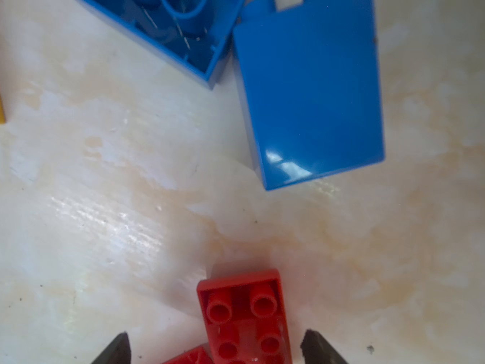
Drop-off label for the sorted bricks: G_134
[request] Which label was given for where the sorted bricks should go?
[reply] The sorted bricks should go to G_134.
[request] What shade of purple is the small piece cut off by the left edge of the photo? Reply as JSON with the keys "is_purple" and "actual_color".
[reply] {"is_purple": false, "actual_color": "yellow"}
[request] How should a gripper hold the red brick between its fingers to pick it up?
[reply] Grip it by opposite sides
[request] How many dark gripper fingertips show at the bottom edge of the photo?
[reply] There are two dark gripper fingertips at the bottom edge.
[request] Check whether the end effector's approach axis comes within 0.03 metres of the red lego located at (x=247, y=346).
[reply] Yes.
